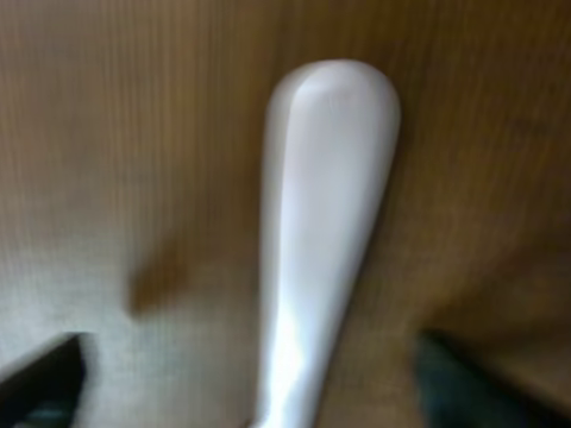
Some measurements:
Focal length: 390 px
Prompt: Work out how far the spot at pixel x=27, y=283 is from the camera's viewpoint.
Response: The camera's distance to the spot at pixel x=27, y=283 comes out to 10.1 cm.

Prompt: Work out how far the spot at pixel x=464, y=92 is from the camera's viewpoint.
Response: The camera's distance to the spot at pixel x=464, y=92 comes out to 8.2 cm.

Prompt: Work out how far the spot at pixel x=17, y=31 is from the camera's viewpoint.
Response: The camera's distance to the spot at pixel x=17, y=31 comes out to 8.2 cm.

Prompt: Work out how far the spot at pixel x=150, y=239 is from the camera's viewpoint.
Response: The camera's distance to the spot at pixel x=150, y=239 comes out to 9.5 cm.

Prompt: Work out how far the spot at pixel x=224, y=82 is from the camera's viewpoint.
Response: The camera's distance to the spot at pixel x=224, y=82 comes out to 8.4 cm.

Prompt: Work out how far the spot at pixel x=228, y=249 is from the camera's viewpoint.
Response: The camera's distance to the spot at pixel x=228, y=249 comes out to 9.5 cm.

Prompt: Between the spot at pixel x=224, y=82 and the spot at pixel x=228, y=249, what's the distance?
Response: The direct distance between the spot at pixel x=224, y=82 and the spot at pixel x=228, y=249 works out to 3.9 cm.

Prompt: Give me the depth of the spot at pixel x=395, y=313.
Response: The distance between the lens and the spot at pixel x=395, y=313 is 9.8 cm.

